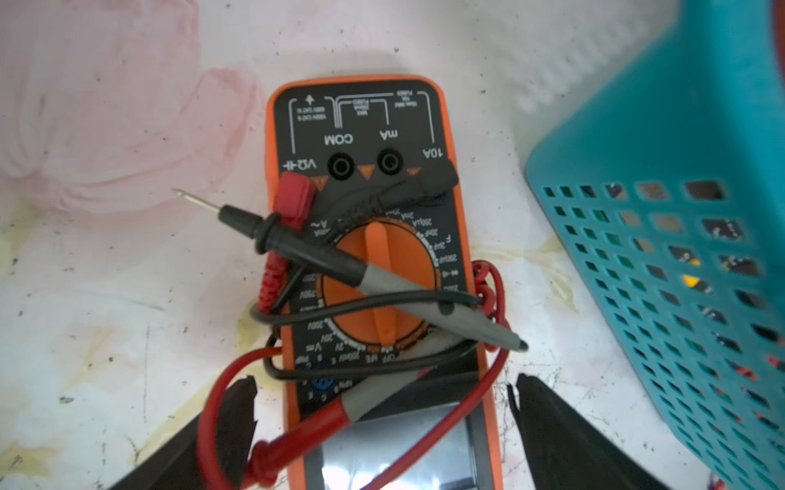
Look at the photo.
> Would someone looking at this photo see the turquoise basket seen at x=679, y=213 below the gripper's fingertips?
no
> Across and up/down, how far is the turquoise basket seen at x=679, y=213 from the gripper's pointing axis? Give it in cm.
right 8.1 / up 5.9
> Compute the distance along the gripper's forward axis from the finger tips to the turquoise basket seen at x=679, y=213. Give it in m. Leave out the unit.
0.009
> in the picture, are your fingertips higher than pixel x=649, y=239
no
